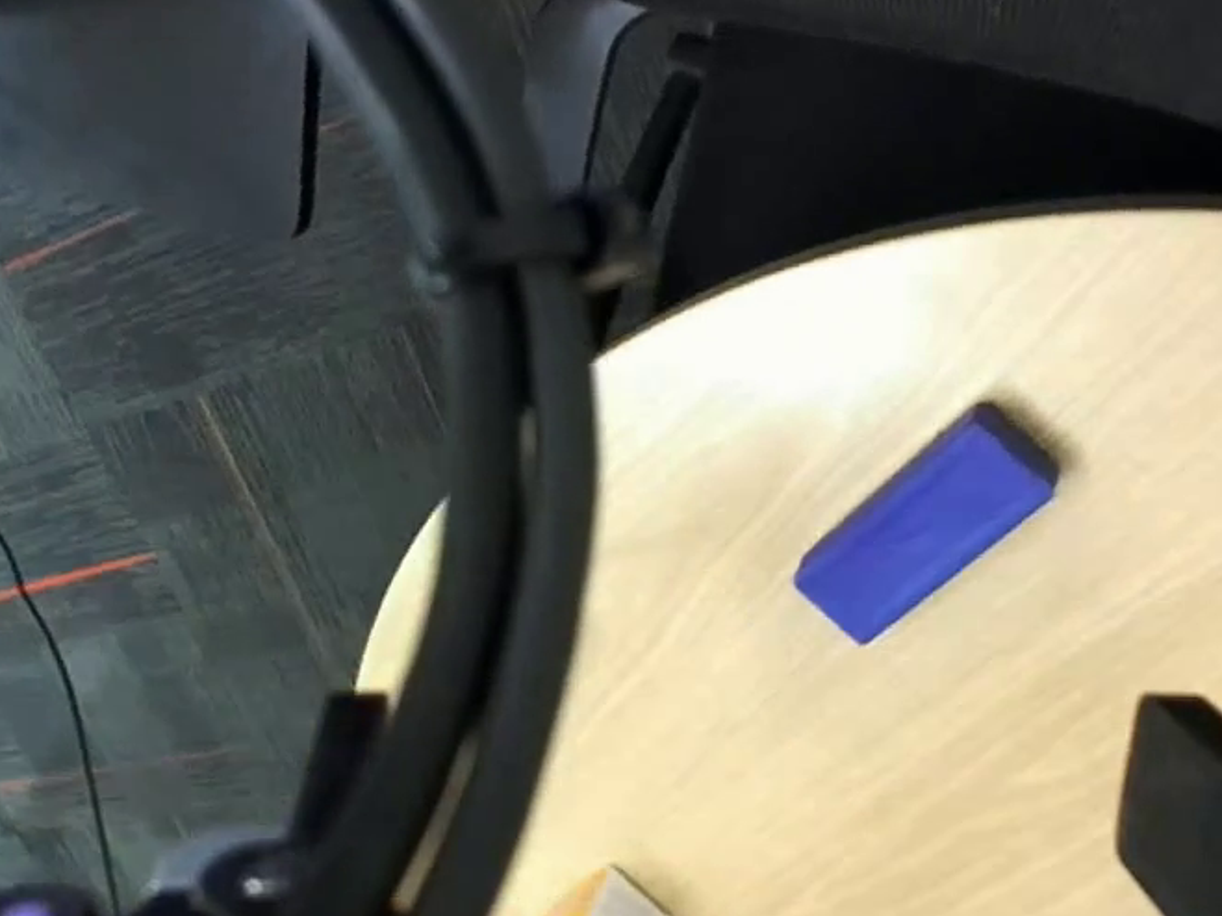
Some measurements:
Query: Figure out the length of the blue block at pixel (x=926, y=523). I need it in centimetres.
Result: Around 12.6 centimetres, longest side.
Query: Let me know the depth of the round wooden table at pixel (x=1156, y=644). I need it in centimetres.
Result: It's about 64.3 centimetres away.
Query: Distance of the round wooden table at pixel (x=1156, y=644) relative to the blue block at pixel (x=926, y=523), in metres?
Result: About 0.126 metres.
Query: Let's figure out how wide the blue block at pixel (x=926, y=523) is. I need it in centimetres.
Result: 5.4 centimetres or so.
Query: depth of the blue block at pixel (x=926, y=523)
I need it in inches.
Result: That's 24.8 inches.
